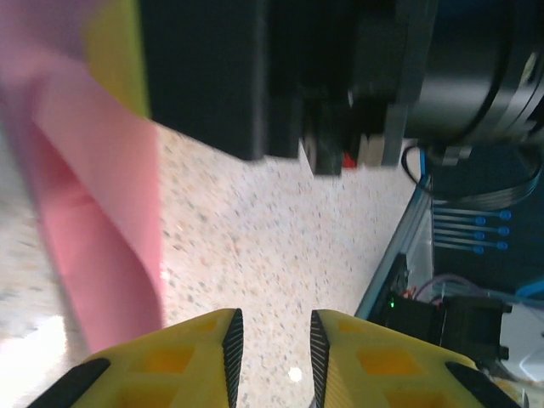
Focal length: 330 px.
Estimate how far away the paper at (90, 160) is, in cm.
13.1
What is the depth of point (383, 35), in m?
0.075
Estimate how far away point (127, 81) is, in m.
0.093
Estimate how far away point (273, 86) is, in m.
0.096
